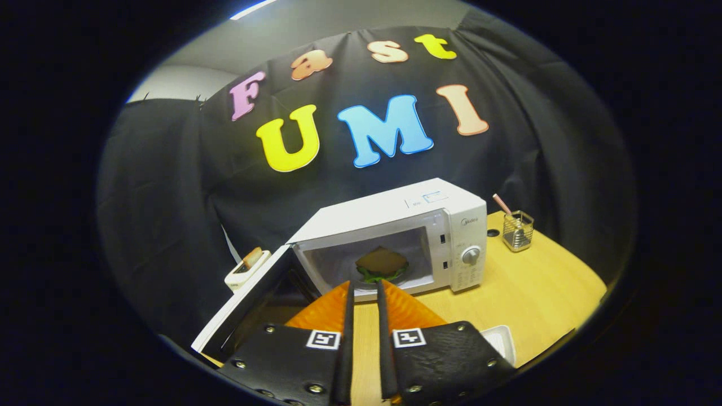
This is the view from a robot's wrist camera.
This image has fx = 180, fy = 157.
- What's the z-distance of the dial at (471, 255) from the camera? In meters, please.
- 0.306 meters.
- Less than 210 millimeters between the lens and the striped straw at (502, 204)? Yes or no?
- No.
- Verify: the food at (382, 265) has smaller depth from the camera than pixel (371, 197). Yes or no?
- Yes.
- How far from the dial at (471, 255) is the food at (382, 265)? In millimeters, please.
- 218 millimeters.
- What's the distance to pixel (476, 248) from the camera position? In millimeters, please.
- 303 millimeters.
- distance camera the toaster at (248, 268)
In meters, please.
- 0.430 meters.
